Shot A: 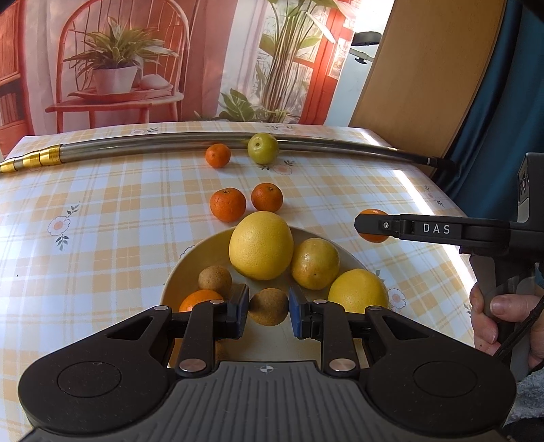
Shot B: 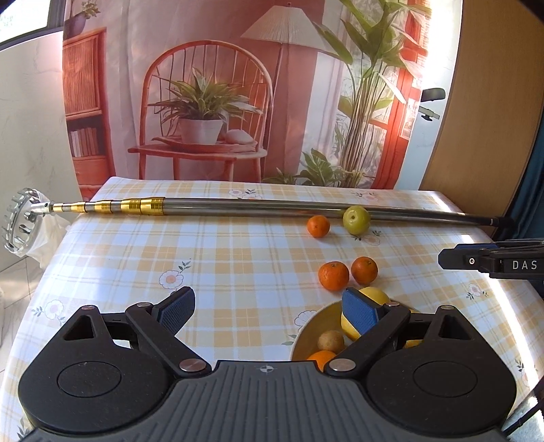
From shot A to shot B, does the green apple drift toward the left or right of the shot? right
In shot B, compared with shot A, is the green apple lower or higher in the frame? lower
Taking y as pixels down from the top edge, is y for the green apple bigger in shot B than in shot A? yes
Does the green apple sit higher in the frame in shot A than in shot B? yes
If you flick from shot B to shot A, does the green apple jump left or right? left
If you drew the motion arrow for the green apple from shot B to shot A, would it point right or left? left
